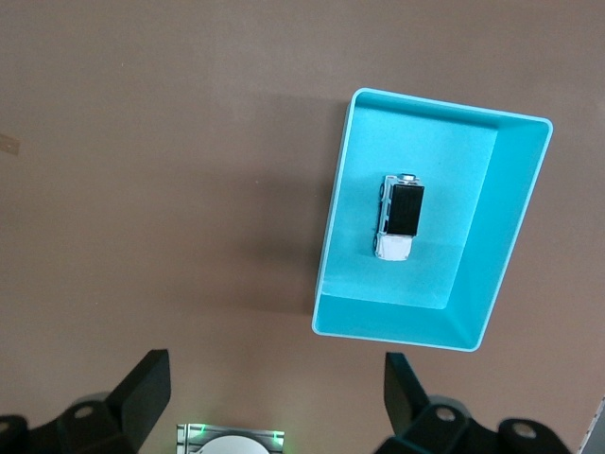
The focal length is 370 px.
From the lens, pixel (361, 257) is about 575 mm away.
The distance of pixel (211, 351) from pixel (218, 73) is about 440 mm.
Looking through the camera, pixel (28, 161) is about 519 mm away.
